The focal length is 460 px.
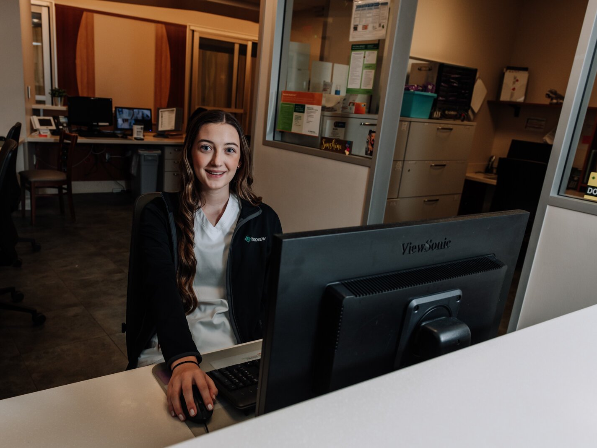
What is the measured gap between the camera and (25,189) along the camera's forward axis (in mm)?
4855

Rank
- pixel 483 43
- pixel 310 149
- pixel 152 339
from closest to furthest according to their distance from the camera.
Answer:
pixel 152 339, pixel 310 149, pixel 483 43

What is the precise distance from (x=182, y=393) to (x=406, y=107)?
3282mm

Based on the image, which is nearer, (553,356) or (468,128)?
(553,356)

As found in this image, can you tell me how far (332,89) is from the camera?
2.95 m

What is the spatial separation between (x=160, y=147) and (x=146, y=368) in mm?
5240

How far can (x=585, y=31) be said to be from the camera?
183cm

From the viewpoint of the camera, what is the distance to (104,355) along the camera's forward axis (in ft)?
8.17

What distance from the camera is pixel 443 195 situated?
418 cm

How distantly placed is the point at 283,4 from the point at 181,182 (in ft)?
7.34

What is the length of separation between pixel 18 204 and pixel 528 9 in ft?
18.2

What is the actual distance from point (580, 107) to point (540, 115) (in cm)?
368

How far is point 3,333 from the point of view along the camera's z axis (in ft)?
8.66

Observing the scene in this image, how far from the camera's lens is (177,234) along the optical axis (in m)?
1.35

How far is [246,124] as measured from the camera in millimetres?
8672

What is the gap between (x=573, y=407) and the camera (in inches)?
26.5

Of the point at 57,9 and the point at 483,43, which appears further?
the point at 57,9

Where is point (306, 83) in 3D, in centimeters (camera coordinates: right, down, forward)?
(6, -96, 312)

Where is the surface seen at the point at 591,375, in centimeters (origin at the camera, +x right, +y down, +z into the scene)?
(48, 25, 76)

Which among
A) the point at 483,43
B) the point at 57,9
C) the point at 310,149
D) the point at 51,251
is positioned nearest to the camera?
the point at 310,149

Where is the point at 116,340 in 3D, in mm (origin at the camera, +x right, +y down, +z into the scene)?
(-1059, 679, 2653)

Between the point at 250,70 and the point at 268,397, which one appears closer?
the point at 268,397

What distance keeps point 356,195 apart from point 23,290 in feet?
7.79
